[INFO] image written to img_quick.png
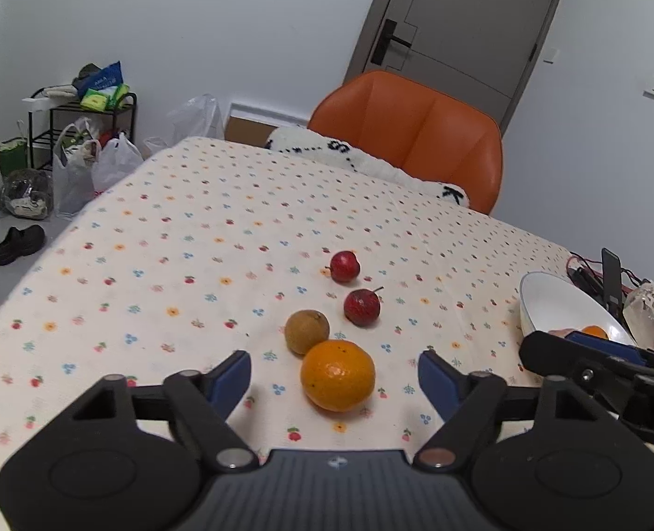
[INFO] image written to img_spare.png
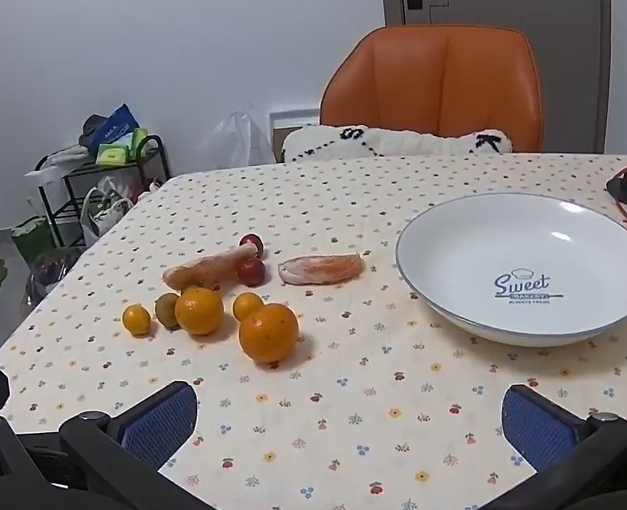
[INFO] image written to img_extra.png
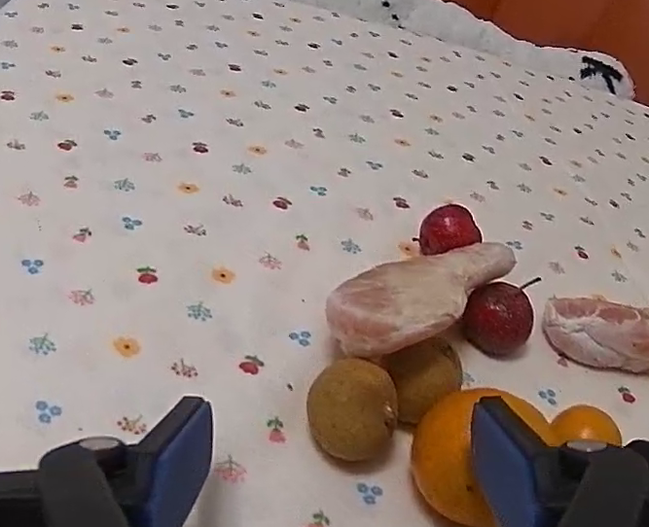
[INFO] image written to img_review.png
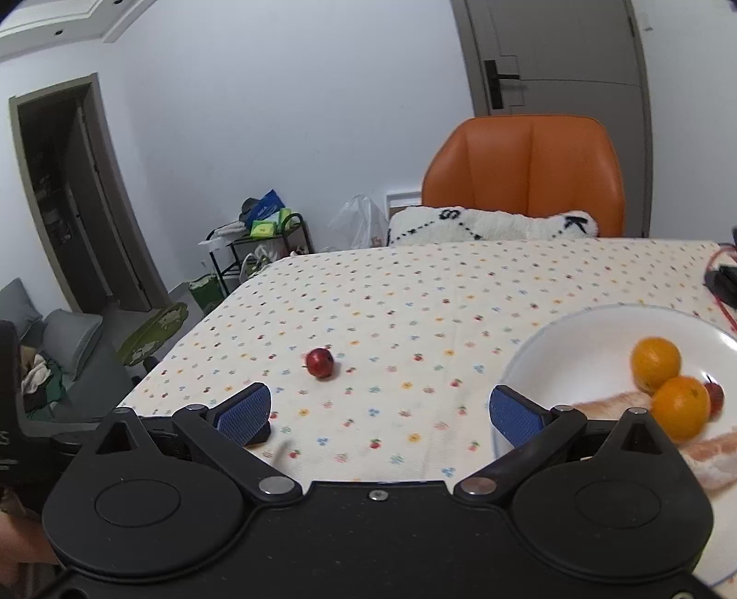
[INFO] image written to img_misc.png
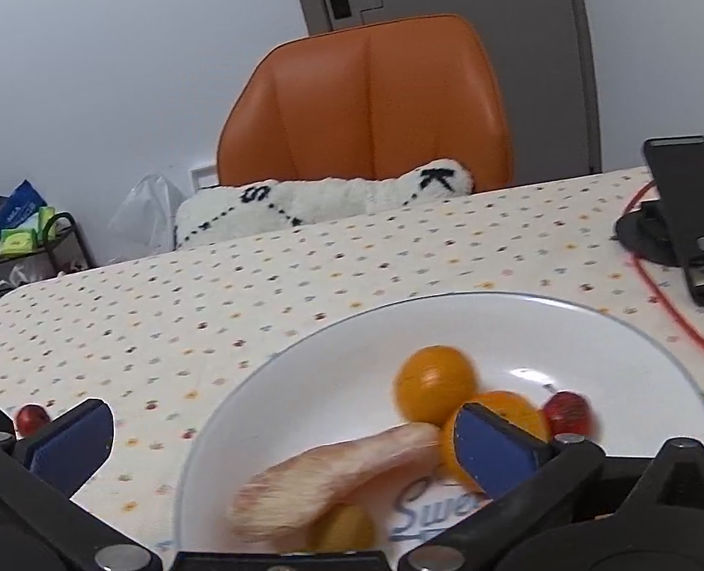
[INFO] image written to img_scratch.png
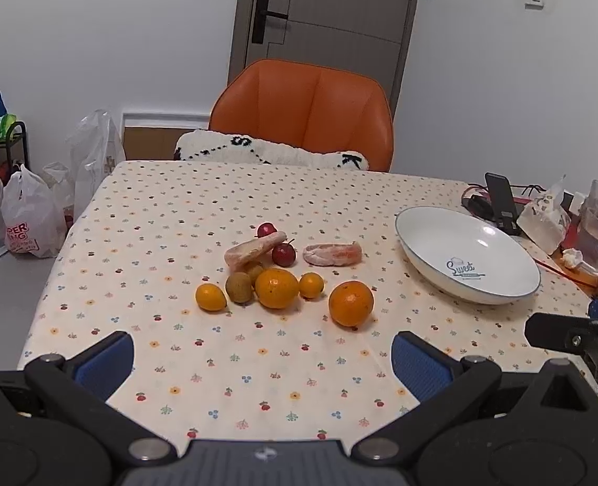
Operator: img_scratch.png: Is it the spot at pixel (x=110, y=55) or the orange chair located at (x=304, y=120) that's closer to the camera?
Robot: the orange chair located at (x=304, y=120)
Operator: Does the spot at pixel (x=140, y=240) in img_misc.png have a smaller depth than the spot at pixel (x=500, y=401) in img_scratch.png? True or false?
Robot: false
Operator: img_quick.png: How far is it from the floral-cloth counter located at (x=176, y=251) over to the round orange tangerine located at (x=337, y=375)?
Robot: roughly 6.1 inches
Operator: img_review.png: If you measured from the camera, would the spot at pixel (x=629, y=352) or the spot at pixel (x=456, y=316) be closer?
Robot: the spot at pixel (x=629, y=352)
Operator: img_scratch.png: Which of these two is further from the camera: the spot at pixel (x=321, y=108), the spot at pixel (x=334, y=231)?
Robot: the spot at pixel (x=321, y=108)
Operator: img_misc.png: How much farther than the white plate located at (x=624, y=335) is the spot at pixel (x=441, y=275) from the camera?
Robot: roughly 5.9 inches
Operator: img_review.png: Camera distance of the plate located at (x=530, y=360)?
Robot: roughly 7.7 inches
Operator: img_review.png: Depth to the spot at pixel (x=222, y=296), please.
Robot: roughly 80.6 inches
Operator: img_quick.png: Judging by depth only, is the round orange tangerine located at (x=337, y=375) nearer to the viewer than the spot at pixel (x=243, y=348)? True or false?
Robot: true
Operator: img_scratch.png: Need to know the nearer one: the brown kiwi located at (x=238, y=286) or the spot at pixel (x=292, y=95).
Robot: the brown kiwi located at (x=238, y=286)
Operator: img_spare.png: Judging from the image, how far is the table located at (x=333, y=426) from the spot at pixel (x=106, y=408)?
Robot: roughly 6.5 inches
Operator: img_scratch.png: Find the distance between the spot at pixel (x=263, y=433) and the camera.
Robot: roughly 9.5 inches
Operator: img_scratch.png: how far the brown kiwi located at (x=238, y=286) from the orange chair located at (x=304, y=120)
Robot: roughly 30.0 inches
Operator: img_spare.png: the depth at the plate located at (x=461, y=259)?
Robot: roughly 15.7 inches
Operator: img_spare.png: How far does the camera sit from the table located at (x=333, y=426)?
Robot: roughly 10.9 inches
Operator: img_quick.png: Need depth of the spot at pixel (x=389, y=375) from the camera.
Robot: roughly 8.2 inches
